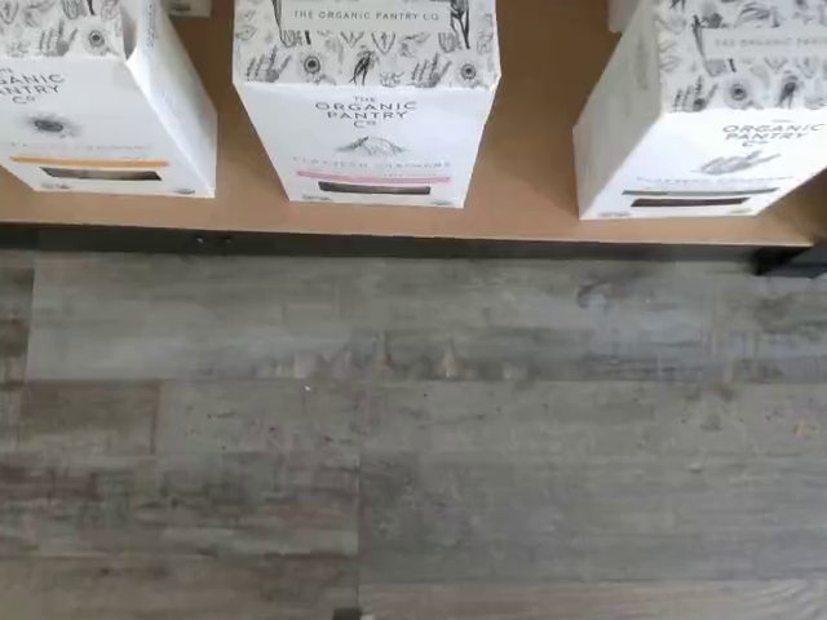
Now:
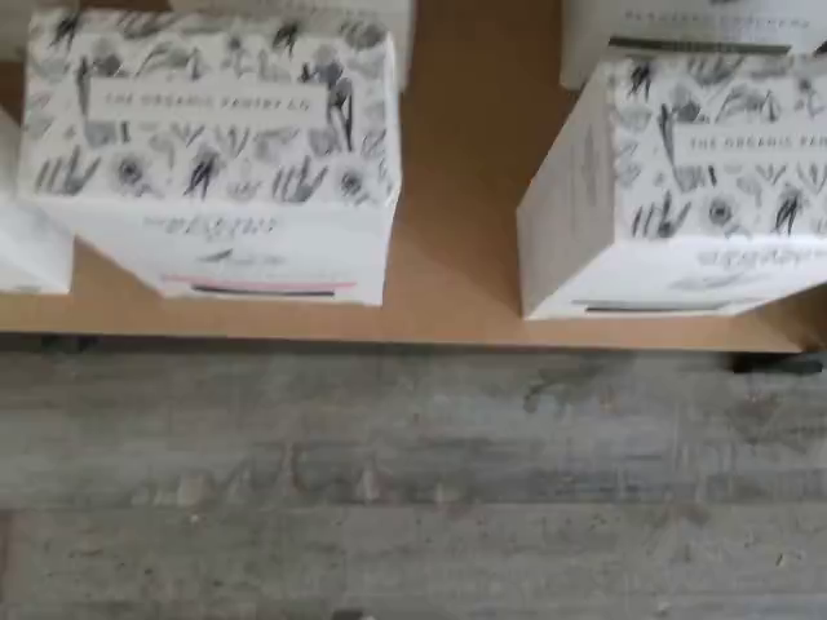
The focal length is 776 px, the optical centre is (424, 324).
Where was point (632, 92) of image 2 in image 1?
[672, 7]
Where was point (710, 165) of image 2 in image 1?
[730, 58]
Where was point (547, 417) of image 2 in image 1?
[596, 312]
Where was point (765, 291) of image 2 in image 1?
[778, 178]
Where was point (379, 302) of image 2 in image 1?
[461, 206]
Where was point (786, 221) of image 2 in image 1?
[787, 99]
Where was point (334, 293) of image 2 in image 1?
[430, 191]
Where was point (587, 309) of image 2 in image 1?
[634, 203]
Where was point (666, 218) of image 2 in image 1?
[699, 96]
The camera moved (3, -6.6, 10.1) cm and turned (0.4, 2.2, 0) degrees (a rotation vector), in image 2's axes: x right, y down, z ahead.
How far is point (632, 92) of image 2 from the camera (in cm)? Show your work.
In image 1: (672, 7)
Lens distortion: small
With the camera's turn undone = (672, 7) rotated by (-0.4, -2.2, 0) degrees = (639, 17)
Shift in y = 17 - 92 = -75 px
Pixels from centre = 17 - 324 = -307 px
Depth = (focal length * move down - pixels from centre * move ahead) / shift = (776 * (-6.6) - (-307) * 10.1) / (-75) = (-5121.6 - (-3100.7)) / (-75) = -2020.9 / (-75) = 26.9 cm
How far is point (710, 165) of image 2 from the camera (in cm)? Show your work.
In image 1: (730, 58)
Lens distortion: small
With the camera's turn undone = (730, 58) rotated by (-0.4, -2.2, 0) degrees = (695, 68)
Shift in y = 68 - 165 = -97 px
Pixels from centre = 68 - 324 = -256 px
Depth = (focal length * move down - pixels from centre * move ahead) / shift = (776 * (-6.6) - (-256) * 10.1) / (-97) = (-5121.6 - (-2585.6)) / (-97) = -2536 / (-97) = 26.1 cm
